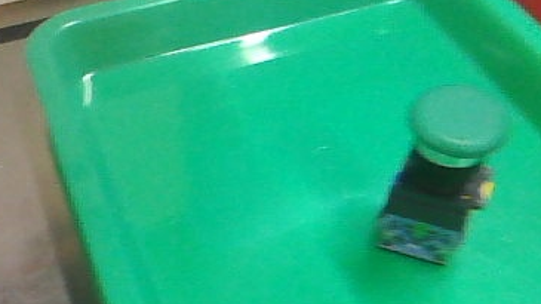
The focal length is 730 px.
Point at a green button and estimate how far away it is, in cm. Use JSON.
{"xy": [458, 122], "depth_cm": 27.3}
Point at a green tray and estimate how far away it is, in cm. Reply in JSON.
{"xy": [228, 111], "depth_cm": 39.2}
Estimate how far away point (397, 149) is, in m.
0.370
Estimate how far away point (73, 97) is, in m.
0.378
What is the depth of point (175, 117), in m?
0.390
